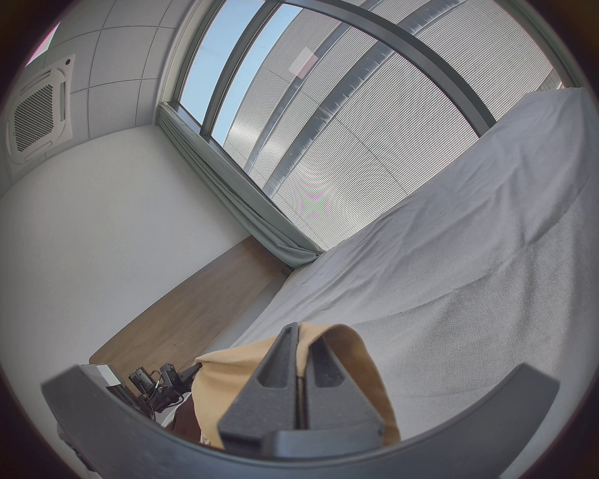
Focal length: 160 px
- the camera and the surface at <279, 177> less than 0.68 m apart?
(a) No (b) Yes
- a
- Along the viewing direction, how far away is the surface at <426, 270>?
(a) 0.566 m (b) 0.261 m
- b
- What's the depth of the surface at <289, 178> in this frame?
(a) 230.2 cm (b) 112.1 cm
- b
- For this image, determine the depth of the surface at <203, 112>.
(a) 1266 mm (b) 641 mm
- a
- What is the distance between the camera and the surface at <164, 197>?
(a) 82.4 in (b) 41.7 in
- b
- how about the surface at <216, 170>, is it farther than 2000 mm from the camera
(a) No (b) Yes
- a
